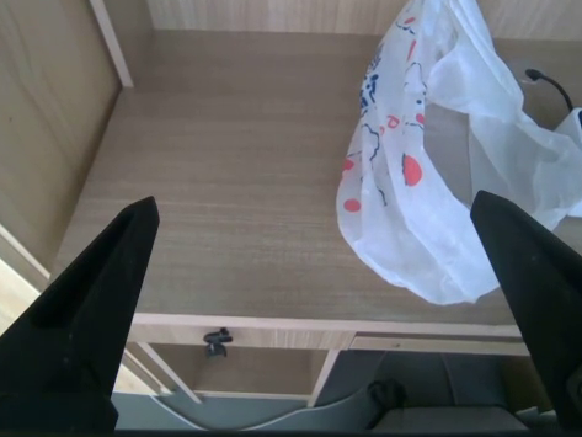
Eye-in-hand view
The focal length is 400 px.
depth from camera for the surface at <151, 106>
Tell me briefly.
512 mm.
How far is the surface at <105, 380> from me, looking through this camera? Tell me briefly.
Around 92 mm.
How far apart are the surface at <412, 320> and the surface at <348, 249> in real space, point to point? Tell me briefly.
Around 89 mm.
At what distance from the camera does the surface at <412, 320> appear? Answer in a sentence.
It's roughly 367 mm from the lens.
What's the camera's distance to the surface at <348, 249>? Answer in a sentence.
The depth is 408 mm.
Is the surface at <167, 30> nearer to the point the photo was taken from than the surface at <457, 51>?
No.
